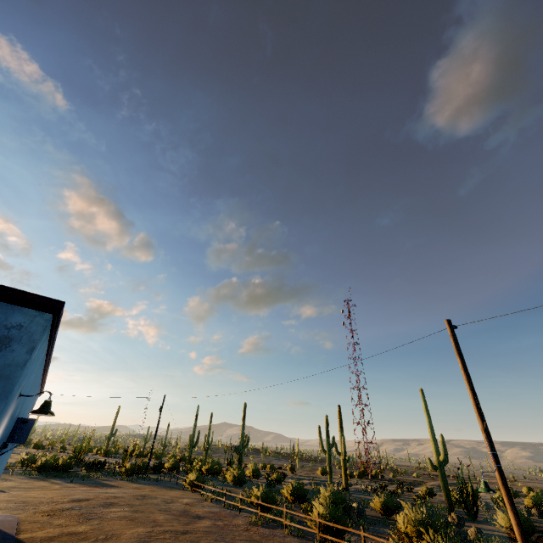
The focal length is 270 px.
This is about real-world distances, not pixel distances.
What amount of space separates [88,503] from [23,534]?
697 centimetres

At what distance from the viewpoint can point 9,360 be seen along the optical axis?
14.4ft

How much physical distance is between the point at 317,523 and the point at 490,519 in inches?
886

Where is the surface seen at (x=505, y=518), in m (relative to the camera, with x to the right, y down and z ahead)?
(15.05, 15.93, 17.48)

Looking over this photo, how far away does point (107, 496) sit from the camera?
18234 mm

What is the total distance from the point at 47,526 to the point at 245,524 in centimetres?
891

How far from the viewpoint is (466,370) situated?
358 inches

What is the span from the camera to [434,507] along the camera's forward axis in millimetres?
27984

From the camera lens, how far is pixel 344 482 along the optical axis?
113ft

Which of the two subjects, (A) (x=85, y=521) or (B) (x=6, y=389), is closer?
(B) (x=6, y=389)

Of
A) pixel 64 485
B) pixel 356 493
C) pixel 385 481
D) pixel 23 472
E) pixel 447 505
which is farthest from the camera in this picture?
pixel 385 481

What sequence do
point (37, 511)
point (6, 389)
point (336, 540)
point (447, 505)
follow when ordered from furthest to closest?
1. point (447, 505)
2. point (37, 511)
3. point (336, 540)
4. point (6, 389)

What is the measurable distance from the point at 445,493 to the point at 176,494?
78.0ft

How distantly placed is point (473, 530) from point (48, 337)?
24.4 metres

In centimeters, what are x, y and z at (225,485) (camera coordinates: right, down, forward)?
(-523, 2423, 3070)

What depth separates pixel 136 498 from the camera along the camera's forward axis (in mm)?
18703

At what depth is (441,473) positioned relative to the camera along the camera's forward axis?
25.3m

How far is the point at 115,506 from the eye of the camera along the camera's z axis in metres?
15.4

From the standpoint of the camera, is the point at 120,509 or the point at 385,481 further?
the point at 385,481

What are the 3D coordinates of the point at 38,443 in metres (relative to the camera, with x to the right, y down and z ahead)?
(-56.03, 41.33, 65.31)

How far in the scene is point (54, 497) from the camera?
55.5 ft

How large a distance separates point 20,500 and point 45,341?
1825cm

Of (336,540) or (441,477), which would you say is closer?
(336,540)
